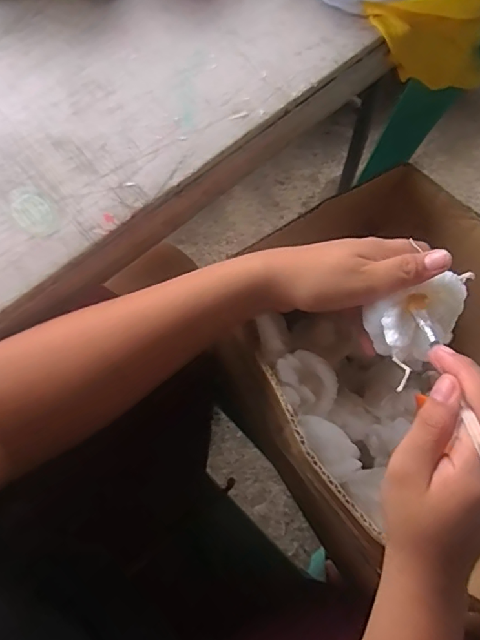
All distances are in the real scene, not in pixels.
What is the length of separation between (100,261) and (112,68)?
147mm

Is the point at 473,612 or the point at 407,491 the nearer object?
the point at 407,491

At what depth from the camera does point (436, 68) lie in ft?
1.325

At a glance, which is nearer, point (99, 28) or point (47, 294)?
point (47, 294)

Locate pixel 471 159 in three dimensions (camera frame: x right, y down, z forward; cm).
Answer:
(57.4, -39.8, 116.3)

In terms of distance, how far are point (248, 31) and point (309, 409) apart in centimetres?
33.5

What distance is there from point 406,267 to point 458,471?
124mm

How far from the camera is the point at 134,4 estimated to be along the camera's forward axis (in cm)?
37.4

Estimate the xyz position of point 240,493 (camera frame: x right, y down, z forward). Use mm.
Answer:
(2, 326, 959)

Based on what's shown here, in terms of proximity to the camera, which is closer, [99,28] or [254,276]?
[254,276]

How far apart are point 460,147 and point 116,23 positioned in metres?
1.035

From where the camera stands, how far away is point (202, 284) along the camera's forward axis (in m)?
0.327

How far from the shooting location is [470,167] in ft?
3.822

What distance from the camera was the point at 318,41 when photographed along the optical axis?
14.41 inches

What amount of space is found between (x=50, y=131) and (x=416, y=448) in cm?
31.2

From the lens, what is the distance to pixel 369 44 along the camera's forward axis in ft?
1.195

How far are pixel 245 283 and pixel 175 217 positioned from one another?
0.079 meters

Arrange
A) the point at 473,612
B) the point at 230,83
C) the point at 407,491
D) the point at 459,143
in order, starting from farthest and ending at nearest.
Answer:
the point at 459,143
the point at 230,83
the point at 473,612
the point at 407,491

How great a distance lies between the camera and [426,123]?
1.693ft

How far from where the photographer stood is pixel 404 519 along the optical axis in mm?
265

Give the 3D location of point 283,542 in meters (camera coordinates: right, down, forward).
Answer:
(0.083, 0.413, 0.944)

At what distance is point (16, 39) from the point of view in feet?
1.199

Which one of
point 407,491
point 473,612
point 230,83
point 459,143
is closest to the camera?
point 407,491
